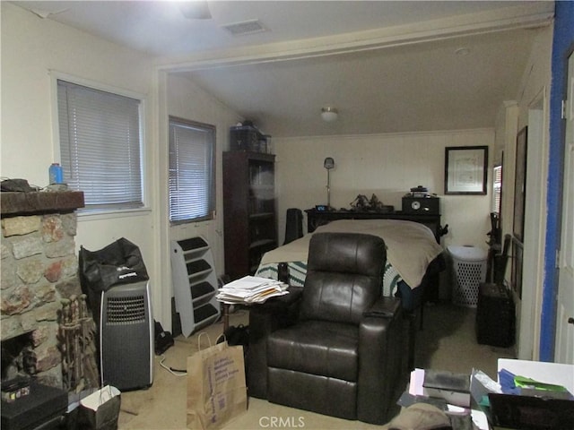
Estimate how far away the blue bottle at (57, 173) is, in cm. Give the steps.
Opposite edges: (56, 163), (56, 184)
Actual size ≈ 14.0 cm
Size in pixels = 184 − 163 = 21 px
Focal length ≈ 400 px
Distance from the camera = focal length × actual size ÷ size in pixels = 400 × 14.0 ÷ 21 = 266.7 cm
